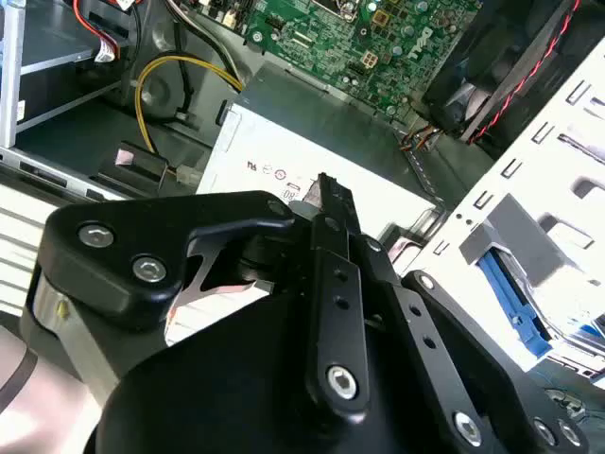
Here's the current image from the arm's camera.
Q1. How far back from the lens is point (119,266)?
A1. 71 mm.

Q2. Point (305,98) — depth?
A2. Depth: 288 mm.

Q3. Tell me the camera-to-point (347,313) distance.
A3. Around 79 mm.

